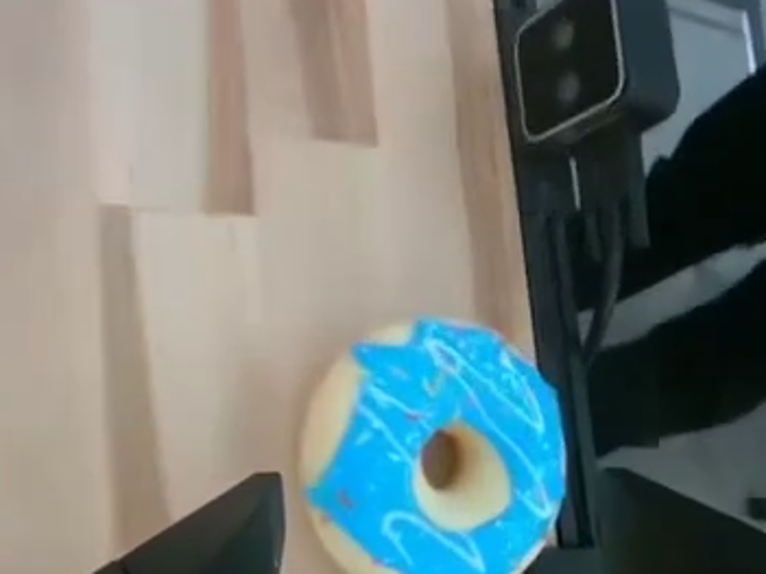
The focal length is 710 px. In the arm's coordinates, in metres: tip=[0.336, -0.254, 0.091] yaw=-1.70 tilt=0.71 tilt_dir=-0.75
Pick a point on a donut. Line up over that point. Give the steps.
Donut: pixel (439, 465)
Going straight down, the gripper lands at: (260, 510)
Offset right in the picture ≈ 0.051 m
Offset up in the picture ≈ 0.014 m
Picture right, in the arm's axes = (cos(yaw), sin(yaw)) = (cos(-1.70), sin(-1.70)) = (-0.129, -0.992)
Picture up, in the arm's axes = (-sin(yaw), cos(yaw)) = (0.992, -0.129)
Move = offset right × picture right + offset up × picture up = 0.051 × (-0.129, -0.992) + 0.014 × (0.992, -0.129) = (0.007, -0.052) m
New position = tip + move = (0.336, -0.254) + (0.007, -0.052) = (0.343, -0.306) m
Length of the move = √(0.007² + (-0.052)²) = 0.052 m
Lined up before the move (within 0.02 m)? 0.052 ≥ 0.02, so no
